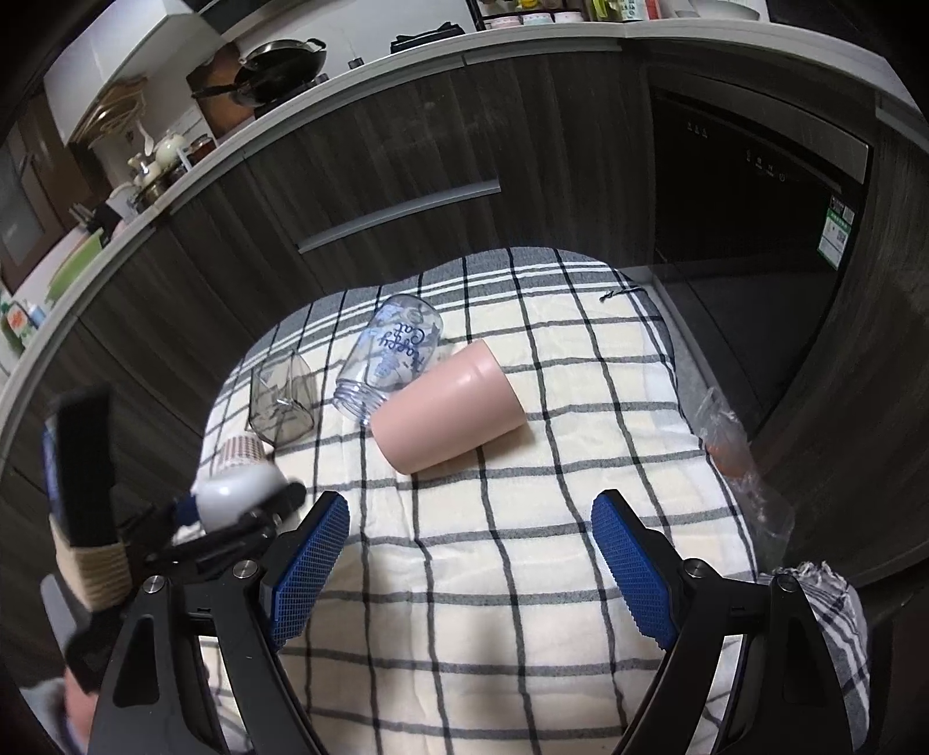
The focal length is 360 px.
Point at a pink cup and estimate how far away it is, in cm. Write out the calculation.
Location: (463, 405)
Endpoints: (381, 450), (506, 378)
Size in the image = sqrt((506 - 381)**2 + (450 - 378)**2) = 144 px
Actual size ~ 10.5 cm
Distance = focal length * actual size / size in the image = 360 * 10.5 / 144 = 26.2 cm
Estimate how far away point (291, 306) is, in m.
1.060
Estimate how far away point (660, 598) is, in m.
0.065
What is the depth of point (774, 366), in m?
0.444
